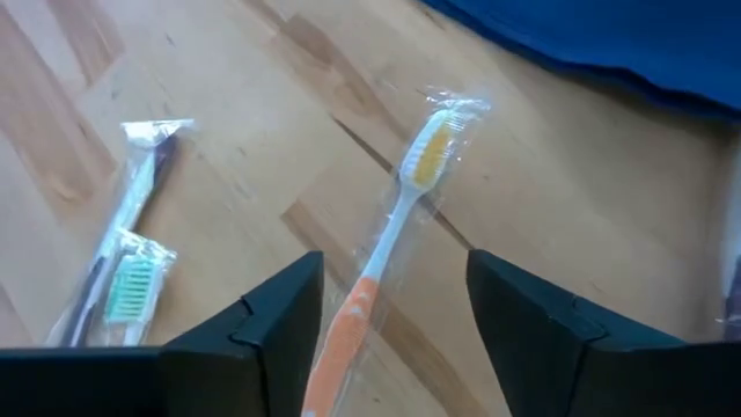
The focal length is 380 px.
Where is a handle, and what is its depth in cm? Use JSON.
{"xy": [349, 328], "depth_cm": 13.8}
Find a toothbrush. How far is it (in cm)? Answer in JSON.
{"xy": [423, 163], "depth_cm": 14.0}
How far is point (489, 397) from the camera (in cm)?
12.2
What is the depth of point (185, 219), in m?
0.16
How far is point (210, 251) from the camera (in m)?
0.16
